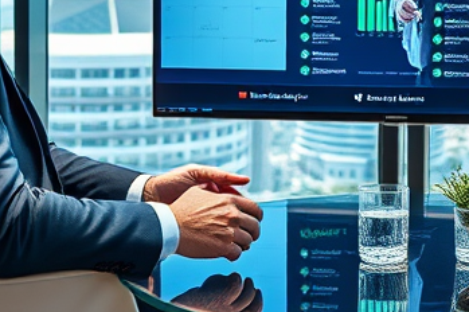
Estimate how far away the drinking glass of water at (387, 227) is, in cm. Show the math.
Edges: (383, 184), (383, 271)
Actual span ≈ 14.6 cm
Apparent span = 271 - 184 = 87 px
Focal length ≈ 1090 px
Distance = focal length × actual span / apparent span = 1090 × 14.6 / 87 = 182.9 cm
